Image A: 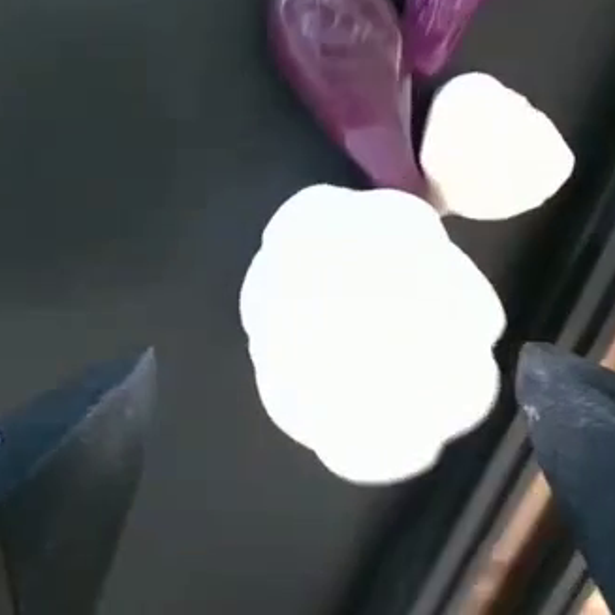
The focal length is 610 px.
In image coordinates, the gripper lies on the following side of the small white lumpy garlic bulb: left.
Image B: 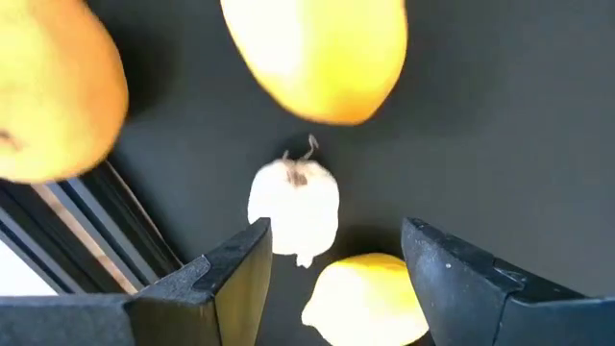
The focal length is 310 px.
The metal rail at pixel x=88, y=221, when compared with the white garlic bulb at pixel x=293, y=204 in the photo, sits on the left.
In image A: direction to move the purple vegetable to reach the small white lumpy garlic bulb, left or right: right
